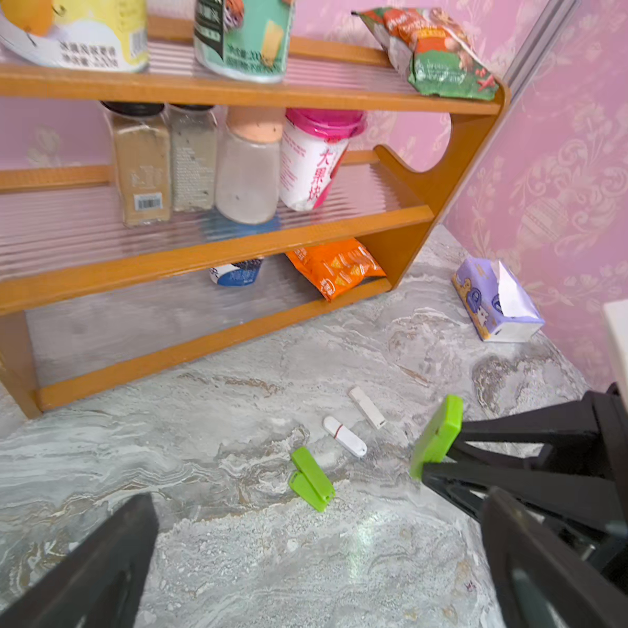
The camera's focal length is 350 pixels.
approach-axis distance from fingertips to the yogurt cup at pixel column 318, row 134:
28.6 cm
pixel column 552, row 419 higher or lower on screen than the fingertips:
Higher
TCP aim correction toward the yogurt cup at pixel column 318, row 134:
Left: 0.1 cm, up: 7.6 cm
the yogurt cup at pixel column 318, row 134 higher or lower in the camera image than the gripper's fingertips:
Higher
